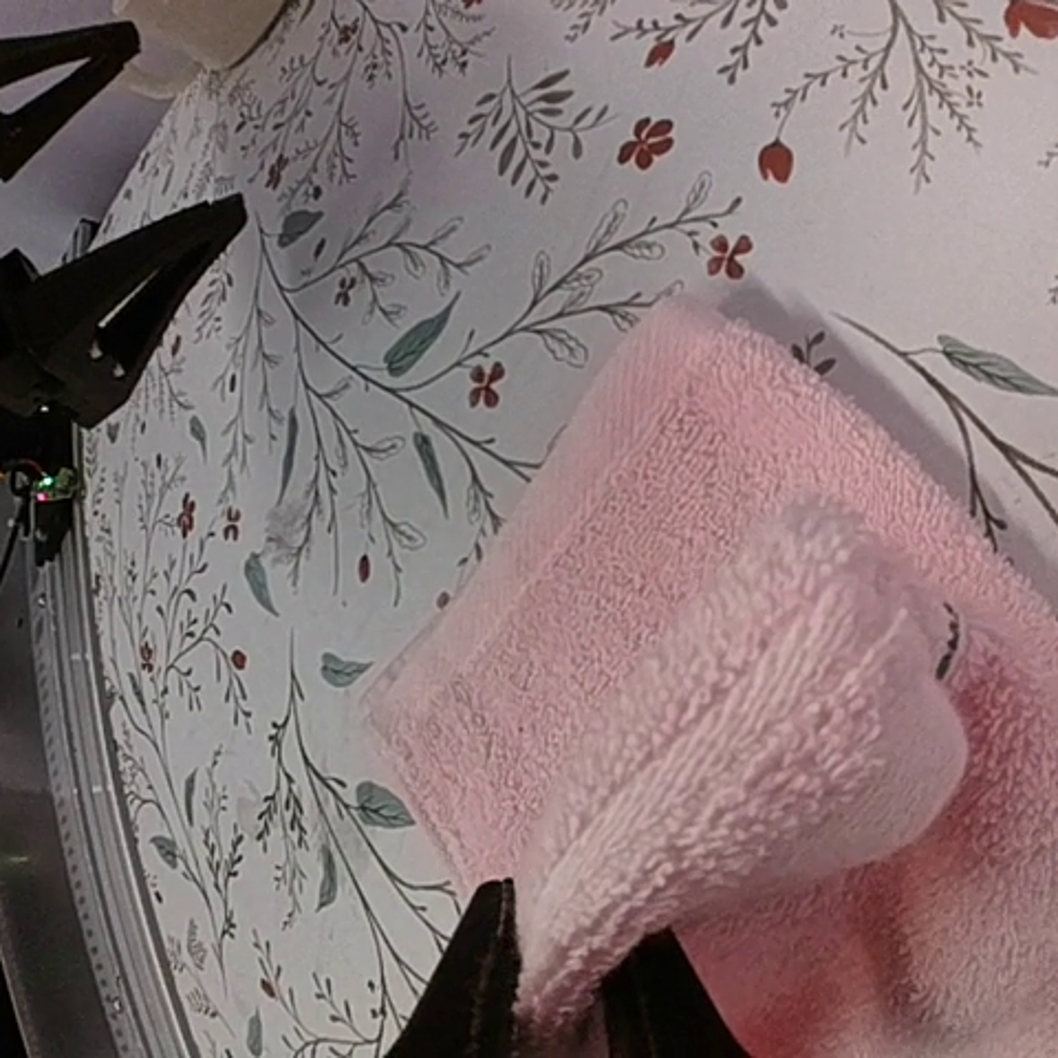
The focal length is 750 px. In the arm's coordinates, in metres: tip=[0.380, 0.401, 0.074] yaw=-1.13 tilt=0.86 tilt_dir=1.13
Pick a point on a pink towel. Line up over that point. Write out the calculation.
Pink towel: pixel (774, 792)
Where the gripper would land: (745, 819)
Offset right in the image ≈ 0.030 m
Offset up in the image ≈ 0.019 m
Image right, in the arm's axes = (cos(yaw), sin(yaw)) = (cos(-1.13), sin(-1.13)) = (0.427, -0.904)
Image up, in the arm's axes = (-sin(yaw), cos(yaw)) = (0.904, 0.427)
Move = offset right × image right + offset up × image up = 0.030 × (0.427, -0.904) + 0.019 × (0.904, 0.427) = (0.030, -0.019) m
New position = tip + move = (0.380, 0.401) + (0.030, -0.019) = (0.410, 0.382) m
Length of the move = √(0.030² + (-0.019)²) = 0.036 m
Lined up before moving (within 0.02 m)? 0.036 ≥ 0.02, so no
